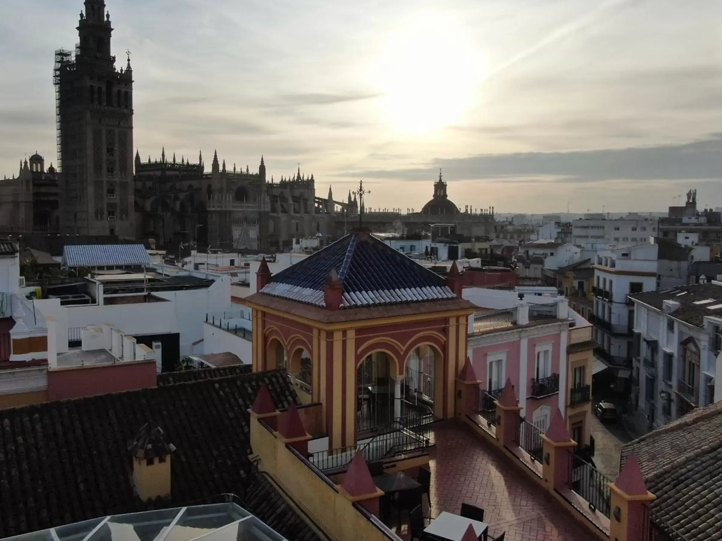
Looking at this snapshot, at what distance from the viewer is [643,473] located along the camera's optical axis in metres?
12.7

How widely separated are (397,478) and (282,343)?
12.6 feet

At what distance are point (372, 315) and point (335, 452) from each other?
2248mm

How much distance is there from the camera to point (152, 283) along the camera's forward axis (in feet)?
101

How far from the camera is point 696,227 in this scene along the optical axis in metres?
69.4

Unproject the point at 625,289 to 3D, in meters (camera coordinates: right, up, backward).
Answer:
(15.77, -1.12, -39.32)

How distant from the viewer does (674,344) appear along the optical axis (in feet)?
93.7

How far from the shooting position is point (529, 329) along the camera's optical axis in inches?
856

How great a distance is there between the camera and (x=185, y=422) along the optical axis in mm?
10880

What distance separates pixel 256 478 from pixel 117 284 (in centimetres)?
2241

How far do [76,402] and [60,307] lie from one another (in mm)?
13598

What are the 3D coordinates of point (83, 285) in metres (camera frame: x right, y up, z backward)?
(-12.88, -0.69, -29.70)

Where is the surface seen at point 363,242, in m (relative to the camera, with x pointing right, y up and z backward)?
(0.04, 0.51, -11.95)

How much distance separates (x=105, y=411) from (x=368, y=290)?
478cm

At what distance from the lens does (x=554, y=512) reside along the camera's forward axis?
9.40 meters

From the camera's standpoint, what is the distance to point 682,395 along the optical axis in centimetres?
2783

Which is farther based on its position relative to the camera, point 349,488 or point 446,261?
point 446,261

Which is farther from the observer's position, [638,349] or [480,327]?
[638,349]

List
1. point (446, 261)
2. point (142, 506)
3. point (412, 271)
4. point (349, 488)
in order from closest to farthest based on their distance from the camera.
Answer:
point (349, 488) < point (142, 506) < point (412, 271) < point (446, 261)

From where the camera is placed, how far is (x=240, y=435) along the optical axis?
433 inches

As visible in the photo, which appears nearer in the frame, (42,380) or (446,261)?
(42,380)

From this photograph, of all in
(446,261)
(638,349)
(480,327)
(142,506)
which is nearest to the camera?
(142,506)

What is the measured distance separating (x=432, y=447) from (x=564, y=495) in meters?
2.27
